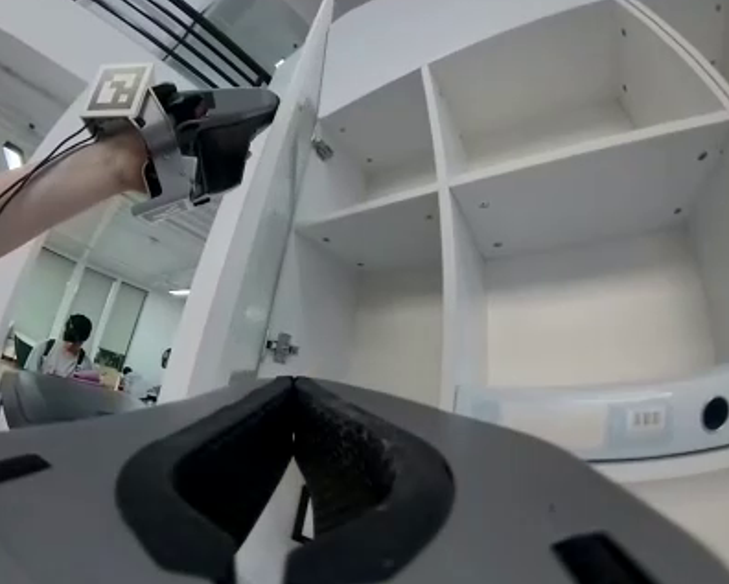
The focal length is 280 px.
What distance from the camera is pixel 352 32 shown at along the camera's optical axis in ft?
4.134

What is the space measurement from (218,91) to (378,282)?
0.504 meters

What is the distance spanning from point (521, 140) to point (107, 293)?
702.3cm

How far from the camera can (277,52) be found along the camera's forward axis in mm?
2507

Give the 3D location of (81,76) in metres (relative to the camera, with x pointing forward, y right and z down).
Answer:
(0.646, -1.339, -1.004)

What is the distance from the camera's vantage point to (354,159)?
694 millimetres

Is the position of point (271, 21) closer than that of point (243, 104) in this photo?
No

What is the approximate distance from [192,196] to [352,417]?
0.780ft

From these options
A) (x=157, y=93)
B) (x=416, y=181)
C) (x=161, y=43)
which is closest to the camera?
(x=157, y=93)

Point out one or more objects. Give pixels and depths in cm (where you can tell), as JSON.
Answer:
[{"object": "long white plastic box", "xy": [637, 413]}, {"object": "white open-shelved cabinet", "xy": [444, 174], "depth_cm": 35.0}]

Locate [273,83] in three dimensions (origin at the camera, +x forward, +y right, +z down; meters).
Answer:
(1.716, -0.665, -1.628)

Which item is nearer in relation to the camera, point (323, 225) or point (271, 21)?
point (323, 225)

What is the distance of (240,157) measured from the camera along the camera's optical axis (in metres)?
0.254

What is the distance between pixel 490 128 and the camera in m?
0.569

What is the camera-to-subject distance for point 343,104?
1.781 ft

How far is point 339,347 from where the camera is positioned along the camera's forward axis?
0.590m

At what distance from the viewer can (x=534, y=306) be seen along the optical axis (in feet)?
1.533

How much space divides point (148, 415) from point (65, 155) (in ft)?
0.908
